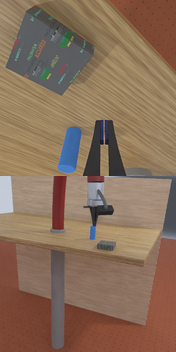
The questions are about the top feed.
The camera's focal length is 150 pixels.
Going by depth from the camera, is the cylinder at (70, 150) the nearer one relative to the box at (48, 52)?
no

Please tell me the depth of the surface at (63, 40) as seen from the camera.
about 15.6 cm

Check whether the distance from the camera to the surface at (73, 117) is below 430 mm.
yes

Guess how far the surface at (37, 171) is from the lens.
about 45.2 cm

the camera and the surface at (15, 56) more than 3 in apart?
yes

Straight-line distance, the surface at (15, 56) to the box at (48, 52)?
about 3.9 cm

